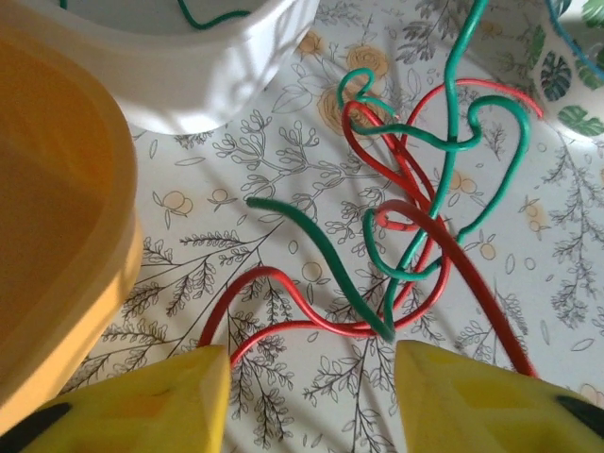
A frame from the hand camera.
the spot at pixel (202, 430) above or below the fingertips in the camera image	below
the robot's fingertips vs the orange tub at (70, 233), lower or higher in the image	lower
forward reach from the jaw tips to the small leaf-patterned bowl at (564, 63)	13 cm
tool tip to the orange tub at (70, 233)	11 cm
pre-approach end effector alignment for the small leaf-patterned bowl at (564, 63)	12 cm right / 7 cm up
